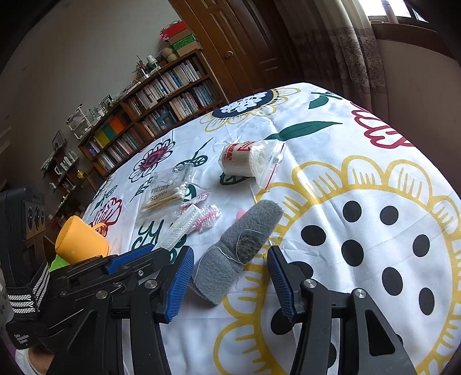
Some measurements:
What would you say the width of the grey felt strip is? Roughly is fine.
about 1 inch
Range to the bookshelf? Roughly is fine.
about 53 inches
